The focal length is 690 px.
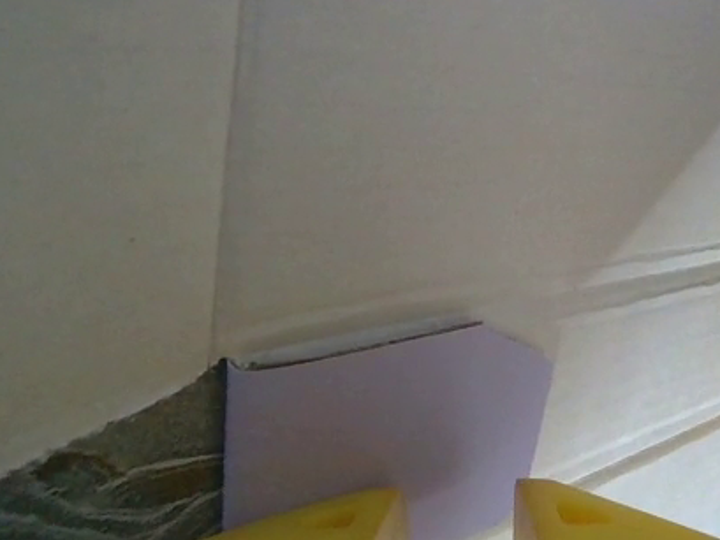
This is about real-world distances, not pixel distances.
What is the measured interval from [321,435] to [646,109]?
0.065 meters

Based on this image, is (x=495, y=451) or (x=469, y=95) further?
(x=495, y=451)

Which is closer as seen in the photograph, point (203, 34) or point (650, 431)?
point (203, 34)

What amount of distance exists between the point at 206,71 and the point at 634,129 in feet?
0.209

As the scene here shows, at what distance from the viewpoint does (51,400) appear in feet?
0.219

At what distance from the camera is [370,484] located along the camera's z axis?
94 millimetres

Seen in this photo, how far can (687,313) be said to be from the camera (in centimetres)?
12.5

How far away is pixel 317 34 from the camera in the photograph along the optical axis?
6.7cm

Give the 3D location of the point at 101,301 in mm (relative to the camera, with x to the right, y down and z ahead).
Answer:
(-23, 3, 66)

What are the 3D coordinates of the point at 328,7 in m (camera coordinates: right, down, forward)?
(-0.003, -0.025, 0.066)

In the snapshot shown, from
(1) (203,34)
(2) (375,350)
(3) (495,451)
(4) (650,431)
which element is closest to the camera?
(1) (203,34)

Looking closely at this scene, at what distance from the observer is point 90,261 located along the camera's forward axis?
0.064 metres

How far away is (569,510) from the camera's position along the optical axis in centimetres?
7.8

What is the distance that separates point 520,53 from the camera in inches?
3.18

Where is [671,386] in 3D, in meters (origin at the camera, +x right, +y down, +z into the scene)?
(0.061, 0.023, 0.130)

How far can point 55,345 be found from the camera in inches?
2.57

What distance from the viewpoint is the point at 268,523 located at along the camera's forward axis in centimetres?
7.9

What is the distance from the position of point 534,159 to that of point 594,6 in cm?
2.1

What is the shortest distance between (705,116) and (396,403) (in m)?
0.067

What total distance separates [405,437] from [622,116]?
5.4 cm

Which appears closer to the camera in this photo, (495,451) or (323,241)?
(323,241)

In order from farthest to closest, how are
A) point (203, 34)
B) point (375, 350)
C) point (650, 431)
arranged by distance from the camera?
point (650, 431)
point (375, 350)
point (203, 34)

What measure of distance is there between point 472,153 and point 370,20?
0.070ft
